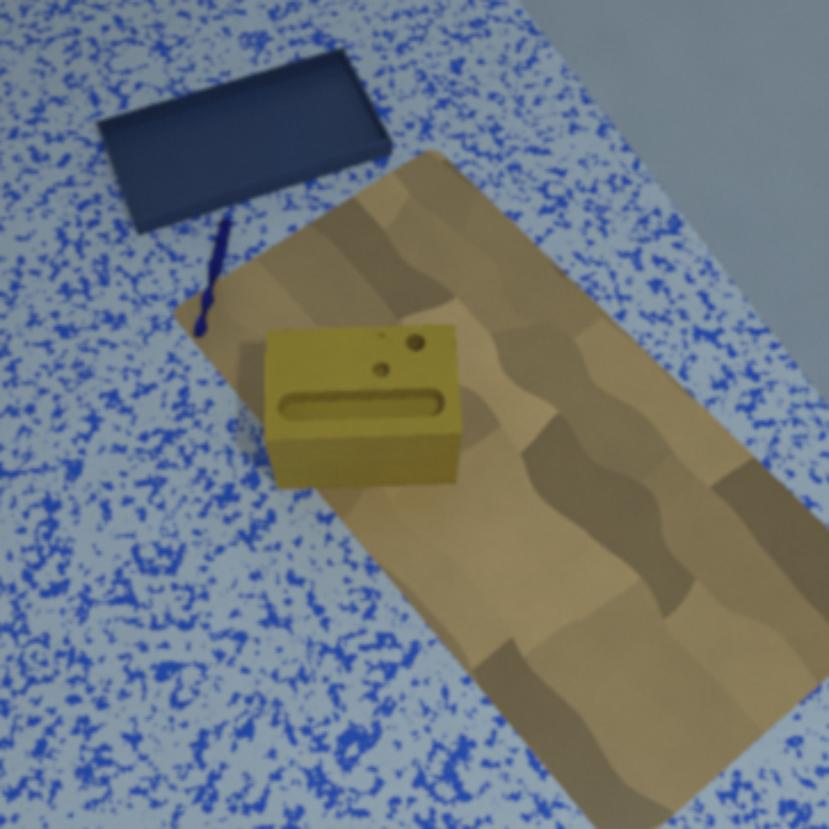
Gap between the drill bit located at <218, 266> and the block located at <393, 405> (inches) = 2.6
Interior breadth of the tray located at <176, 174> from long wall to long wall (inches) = 3.9
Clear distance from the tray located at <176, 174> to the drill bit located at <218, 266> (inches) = 0.6
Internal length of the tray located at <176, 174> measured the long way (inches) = 7.9
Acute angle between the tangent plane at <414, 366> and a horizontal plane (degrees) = 0
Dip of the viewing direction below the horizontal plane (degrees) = 62
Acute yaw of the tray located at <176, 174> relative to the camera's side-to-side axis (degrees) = 22
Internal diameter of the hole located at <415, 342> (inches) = 0.5
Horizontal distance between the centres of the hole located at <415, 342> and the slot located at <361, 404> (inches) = 2.2
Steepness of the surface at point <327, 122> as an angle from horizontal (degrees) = 0
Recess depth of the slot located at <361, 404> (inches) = 0.5
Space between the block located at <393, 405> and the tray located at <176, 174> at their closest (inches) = 6.5
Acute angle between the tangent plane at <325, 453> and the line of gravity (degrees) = 0
